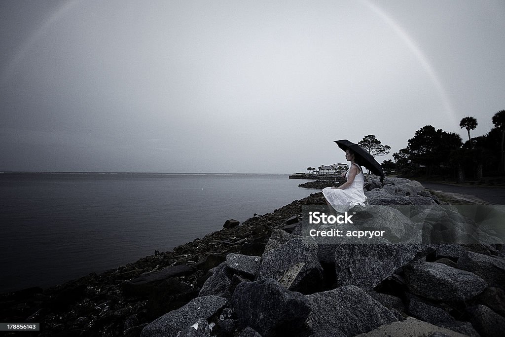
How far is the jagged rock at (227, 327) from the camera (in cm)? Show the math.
Edges: (228, 318), (228, 336)
True size ≈ 24.7 cm
Size in pixels = 336 − 318 = 18 px
Focal length ≈ 240 px
Depth = focal length × true size / size in pixels = 240 × 24.7 / 18 = 329.3 cm
